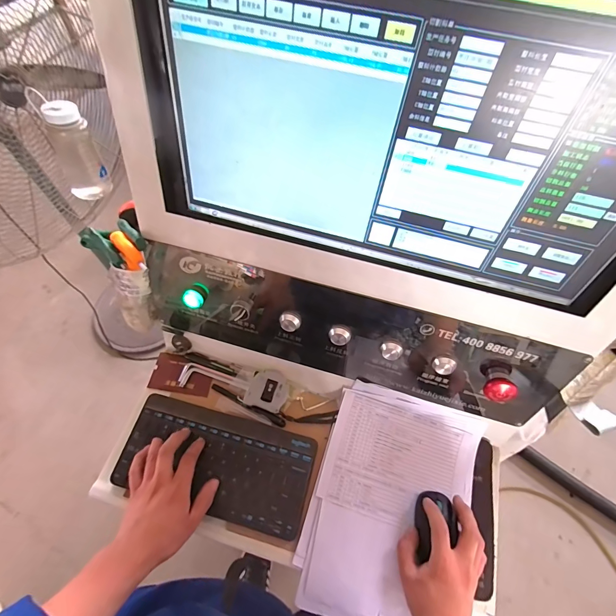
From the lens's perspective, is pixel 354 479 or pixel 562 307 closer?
pixel 562 307

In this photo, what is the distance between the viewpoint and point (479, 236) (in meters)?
0.370

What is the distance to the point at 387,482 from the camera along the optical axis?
516 mm

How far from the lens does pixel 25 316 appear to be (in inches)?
62.09

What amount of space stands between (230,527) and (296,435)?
0.153m

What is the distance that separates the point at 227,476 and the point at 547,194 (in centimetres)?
52.7

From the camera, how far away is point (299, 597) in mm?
458

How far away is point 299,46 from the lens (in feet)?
0.994

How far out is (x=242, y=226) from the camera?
45.1 centimetres

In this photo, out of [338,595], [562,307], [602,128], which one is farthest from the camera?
[338,595]

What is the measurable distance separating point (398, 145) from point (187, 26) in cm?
22.4

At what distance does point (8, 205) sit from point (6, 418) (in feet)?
3.470

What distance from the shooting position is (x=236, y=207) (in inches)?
16.92

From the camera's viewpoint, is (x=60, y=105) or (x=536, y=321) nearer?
(x=536, y=321)

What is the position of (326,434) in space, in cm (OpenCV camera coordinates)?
(3.0, 20.4, 55.4)

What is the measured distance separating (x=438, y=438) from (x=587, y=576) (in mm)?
1245

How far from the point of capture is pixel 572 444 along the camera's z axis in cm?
134.9

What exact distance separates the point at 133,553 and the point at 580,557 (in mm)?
1548

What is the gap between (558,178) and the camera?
0.314m

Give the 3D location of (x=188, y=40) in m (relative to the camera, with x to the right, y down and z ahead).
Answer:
(-0.114, -0.253, 0.326)

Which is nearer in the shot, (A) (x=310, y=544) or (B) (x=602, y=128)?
(B) (x=602, y=128)

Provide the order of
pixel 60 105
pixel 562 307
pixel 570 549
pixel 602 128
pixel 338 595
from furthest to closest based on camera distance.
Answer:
pixel 570 549, pixel 60 105, pixel 338 595, pixel 562 307, pixel 602 128

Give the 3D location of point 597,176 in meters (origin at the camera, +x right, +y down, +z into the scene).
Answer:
(0.257, -0.117, 0.306)
